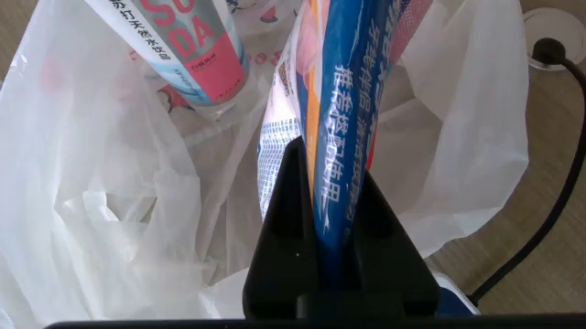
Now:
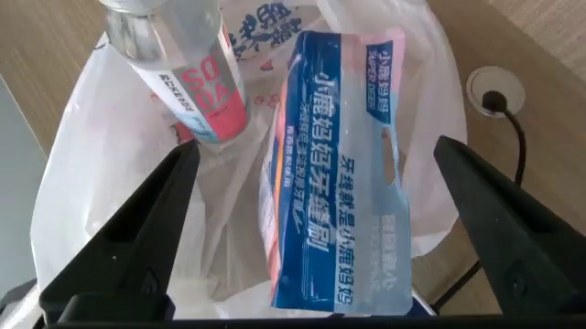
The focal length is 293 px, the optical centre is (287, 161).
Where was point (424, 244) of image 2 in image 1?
[466, 223]
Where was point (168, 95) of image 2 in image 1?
[134, 36]
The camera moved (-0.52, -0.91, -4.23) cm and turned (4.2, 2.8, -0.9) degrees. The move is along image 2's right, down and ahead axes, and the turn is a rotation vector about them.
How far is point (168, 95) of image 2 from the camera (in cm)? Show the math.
Same point in image 1: (134, 36)
Lens distortion: small
With the camera's turn undone = (134, 36) rotated by (-4.2, -2.8, 0.9) degrees = (122, 55)
Shift in x = 122 - 168 = -46 px
Pixels from centre = 122 - 287 = -165 px
Depth = (focal length · move right - pixels from centre · move ahead) / shift = (293 · (-0.52) - (-165) · (-4.23)) / (-46) = (-152.36 - 697.95) / (-46) = -850.31 / (-46) = 18.5 cm
